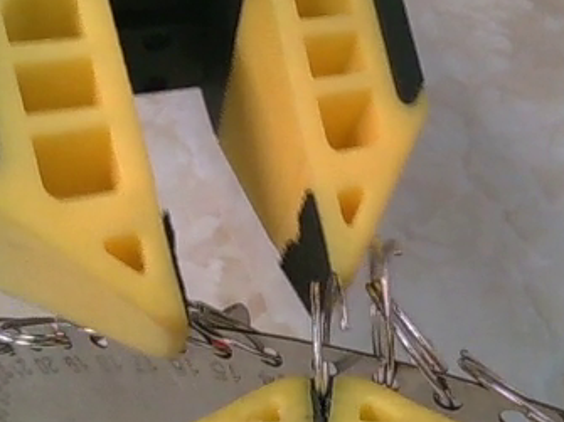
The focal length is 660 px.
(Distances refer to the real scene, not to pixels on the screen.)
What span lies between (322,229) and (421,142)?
0.212m

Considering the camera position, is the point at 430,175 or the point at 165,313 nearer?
the point at 165,313

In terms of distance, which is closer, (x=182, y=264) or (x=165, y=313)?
(x=165, y=313)

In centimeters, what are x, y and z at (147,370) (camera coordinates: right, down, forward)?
(-2.3, 2.7, 11.6)

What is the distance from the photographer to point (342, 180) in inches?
4.18

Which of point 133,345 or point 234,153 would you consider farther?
point 234,153

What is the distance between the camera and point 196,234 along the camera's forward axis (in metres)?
0.275

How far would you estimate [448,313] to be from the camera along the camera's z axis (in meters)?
0.247

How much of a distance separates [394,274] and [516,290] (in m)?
0.047

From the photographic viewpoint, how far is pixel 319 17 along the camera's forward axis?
121mm

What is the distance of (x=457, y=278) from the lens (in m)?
0.257

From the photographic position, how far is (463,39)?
355 mm

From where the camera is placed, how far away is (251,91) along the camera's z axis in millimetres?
127

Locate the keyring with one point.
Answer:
(27, 338)

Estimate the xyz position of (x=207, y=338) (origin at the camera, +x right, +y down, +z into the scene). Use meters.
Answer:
(-0.012, 0.021, 0.111)

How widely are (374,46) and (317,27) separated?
0.011 m

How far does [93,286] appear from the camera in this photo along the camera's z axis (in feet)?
0.311

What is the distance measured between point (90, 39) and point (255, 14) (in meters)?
0.032
